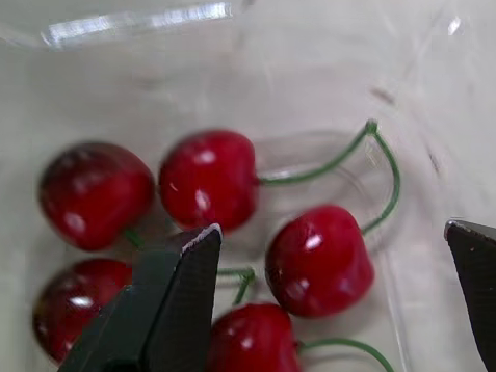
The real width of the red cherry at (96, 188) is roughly 1.2 in.
